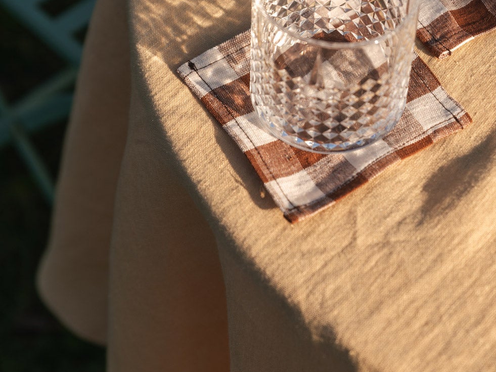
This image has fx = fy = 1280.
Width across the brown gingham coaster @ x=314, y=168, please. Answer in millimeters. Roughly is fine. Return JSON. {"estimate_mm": 96}
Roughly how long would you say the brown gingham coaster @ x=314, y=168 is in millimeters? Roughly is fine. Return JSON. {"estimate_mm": 146}
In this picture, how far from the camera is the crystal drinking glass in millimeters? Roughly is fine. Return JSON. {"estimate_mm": 674}
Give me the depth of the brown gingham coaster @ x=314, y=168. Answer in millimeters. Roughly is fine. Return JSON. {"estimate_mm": 620}
